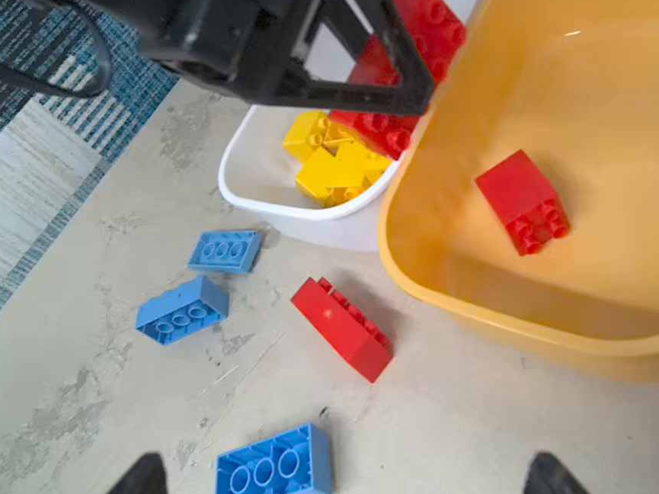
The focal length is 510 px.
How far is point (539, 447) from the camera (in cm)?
24.1
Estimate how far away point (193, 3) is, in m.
0.154
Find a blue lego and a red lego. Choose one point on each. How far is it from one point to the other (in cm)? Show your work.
Blue lego: at (276, 476), depth ≈ 27.8 cm
Red lego: at (337, 320), depth ≈ 30.1 cm
Difference in the image plane ≈ 8.1 cm
Depth difference = 30.1 - 27.8 = 2.3 cm
Total distance = sqrt(difference in the image plane^2 + depth difference^2) = sqrt(8.1^2 + 2.3^2) = 8.4 cm
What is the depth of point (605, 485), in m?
0.221
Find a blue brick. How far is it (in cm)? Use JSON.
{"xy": [225, 253], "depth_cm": 41.8}
